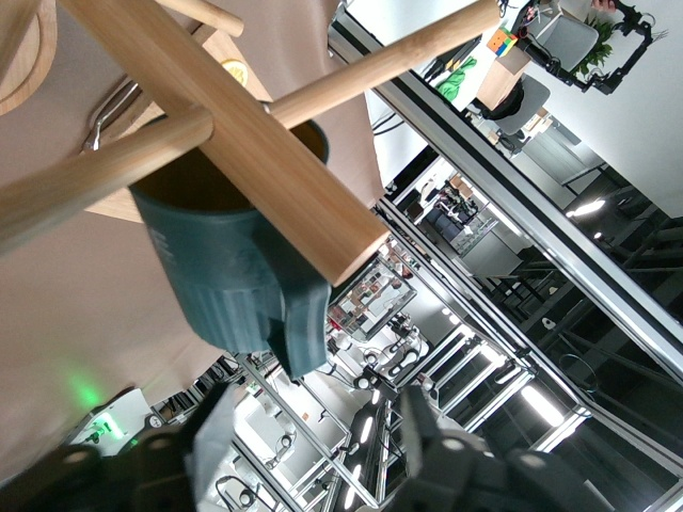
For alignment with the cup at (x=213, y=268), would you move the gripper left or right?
Left.
